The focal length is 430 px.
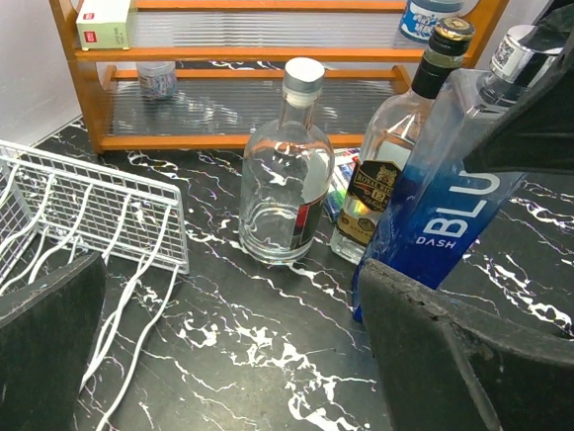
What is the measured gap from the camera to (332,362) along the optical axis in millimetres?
442

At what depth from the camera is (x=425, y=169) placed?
33.2cm

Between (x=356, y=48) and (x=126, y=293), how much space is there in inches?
15.48

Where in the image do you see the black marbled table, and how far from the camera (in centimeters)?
[248,390], 41.0 centimeters

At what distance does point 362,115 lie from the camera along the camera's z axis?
27.81 inches

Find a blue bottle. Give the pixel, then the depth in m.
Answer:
[443, 213], 0.338 m

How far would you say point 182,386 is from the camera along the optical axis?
0.404 metres

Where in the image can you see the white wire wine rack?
(12,227)

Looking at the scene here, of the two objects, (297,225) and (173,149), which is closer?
(297,225)

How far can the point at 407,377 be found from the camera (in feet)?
0.367

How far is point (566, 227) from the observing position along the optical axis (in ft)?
1.988

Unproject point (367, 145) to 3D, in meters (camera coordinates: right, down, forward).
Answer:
(0.071, -0.063, 0.400)

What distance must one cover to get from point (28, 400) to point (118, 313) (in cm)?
37.1

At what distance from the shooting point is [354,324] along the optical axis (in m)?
0.472

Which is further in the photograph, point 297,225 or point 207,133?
point 207,133

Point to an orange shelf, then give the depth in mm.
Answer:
[238, 52], 498 mm

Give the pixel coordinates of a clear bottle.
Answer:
(284, 178)

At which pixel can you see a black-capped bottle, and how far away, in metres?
(396, 153), 0.388 metres

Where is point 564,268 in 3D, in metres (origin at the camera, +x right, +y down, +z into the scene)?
(0.337, 0.065, 0.562)

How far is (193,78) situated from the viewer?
0.707 m

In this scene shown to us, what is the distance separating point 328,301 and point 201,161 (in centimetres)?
26.6

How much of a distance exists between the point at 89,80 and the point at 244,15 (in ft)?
0.740

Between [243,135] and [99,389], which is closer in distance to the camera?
[99,389]
